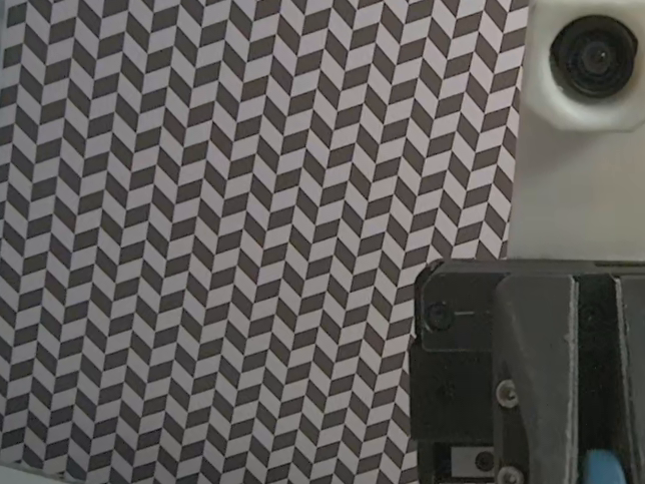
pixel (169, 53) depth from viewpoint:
32 in.
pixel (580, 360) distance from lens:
6 in.
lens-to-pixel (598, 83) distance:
6 in.
